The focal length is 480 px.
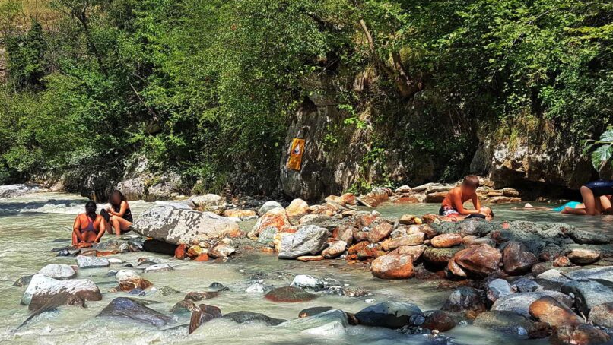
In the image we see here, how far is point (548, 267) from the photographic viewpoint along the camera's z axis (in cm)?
485

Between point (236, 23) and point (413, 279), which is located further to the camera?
point (236, 23)

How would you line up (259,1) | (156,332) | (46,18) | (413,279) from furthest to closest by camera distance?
(46,18)
(259,1)
(413,279)
(156,332)

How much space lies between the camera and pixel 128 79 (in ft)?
79.1

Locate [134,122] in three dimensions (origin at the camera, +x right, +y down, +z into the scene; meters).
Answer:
(-9.04, -2.61, 24.94)

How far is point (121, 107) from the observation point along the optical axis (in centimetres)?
2435

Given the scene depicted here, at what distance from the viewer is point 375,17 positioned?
40.7 feet

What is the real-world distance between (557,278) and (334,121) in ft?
35.8

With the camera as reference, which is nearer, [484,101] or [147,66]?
[484,101]

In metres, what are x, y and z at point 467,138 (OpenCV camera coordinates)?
(3.96, -0.83, 12.22)

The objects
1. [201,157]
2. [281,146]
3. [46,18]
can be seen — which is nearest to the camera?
[281,146]

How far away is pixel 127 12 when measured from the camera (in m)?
30.2

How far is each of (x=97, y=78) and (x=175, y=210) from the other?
725 inches

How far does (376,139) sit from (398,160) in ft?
3.25

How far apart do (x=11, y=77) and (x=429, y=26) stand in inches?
1565

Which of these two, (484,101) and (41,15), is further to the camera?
(41,15)

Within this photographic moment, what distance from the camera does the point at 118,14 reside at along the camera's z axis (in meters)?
30.0

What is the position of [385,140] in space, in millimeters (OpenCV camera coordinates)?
(2182, -879, 13675)

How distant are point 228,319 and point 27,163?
3170cm

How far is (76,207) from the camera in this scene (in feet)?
59.4

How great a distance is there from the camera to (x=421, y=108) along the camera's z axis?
1312 cm

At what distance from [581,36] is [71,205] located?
1786 cm

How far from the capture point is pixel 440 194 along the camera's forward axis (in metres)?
11.2
